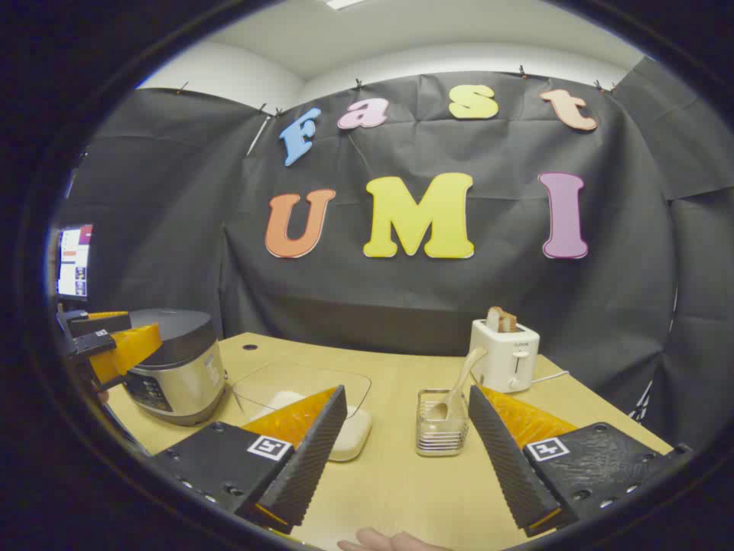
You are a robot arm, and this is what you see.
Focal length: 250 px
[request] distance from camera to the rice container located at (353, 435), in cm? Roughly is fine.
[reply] 31 cm
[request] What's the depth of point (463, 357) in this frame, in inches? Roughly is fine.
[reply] 28 in
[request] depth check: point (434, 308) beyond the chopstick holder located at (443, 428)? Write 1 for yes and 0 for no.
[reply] 1
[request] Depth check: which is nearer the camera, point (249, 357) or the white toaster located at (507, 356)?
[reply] the white toaster located at (507, 356)
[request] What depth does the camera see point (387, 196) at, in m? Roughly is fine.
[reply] 0.81 m
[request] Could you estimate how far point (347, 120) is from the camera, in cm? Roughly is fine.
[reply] 95 cm
